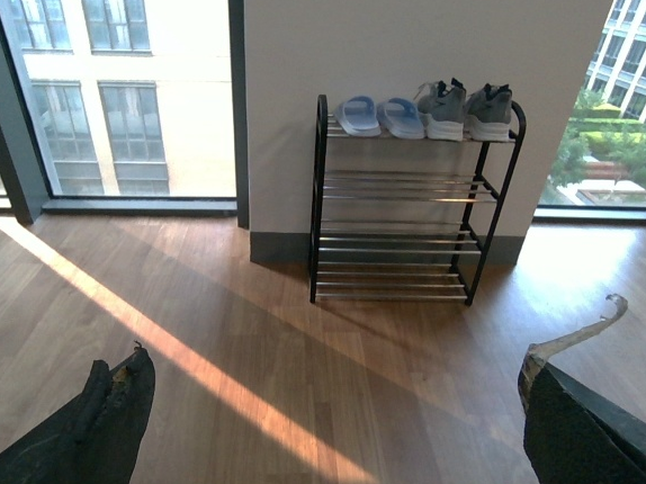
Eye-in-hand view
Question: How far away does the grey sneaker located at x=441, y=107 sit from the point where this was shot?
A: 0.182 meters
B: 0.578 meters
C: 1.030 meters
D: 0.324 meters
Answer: C

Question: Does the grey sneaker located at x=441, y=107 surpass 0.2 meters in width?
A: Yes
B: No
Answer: B

